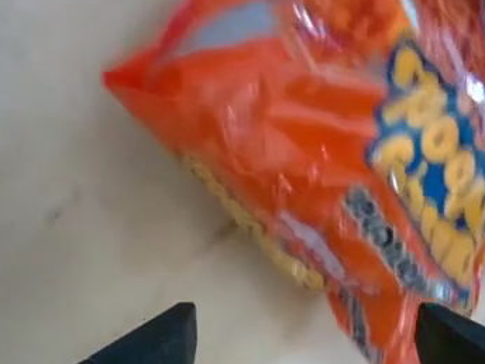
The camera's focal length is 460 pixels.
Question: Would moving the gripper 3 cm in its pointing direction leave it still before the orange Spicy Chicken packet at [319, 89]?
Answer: Nope

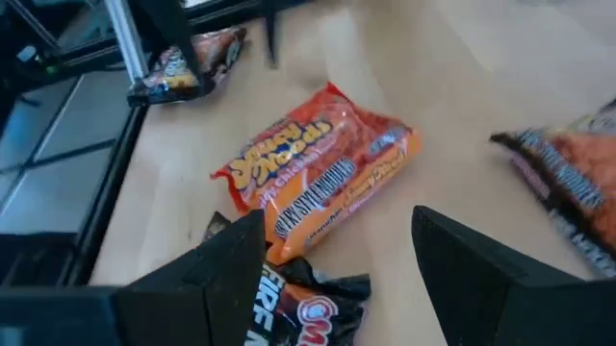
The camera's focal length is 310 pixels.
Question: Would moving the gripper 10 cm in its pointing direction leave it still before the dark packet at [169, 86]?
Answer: Yep

